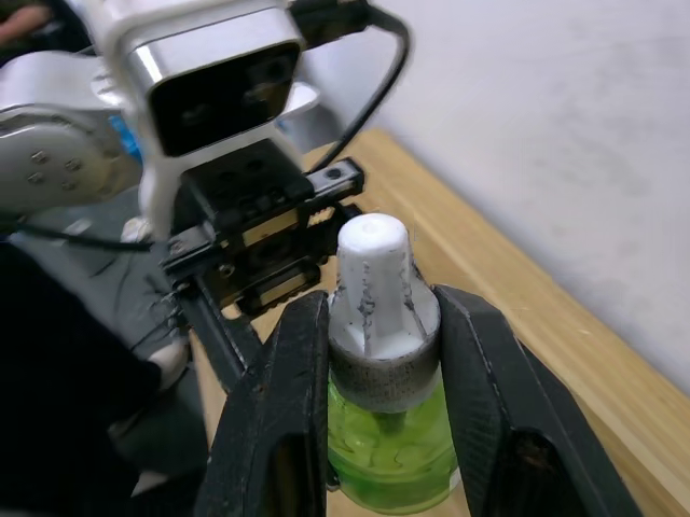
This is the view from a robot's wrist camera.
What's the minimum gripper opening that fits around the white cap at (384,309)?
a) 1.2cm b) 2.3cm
b) 2.3cm
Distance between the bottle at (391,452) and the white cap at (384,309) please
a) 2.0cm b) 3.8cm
b) 3.8cm
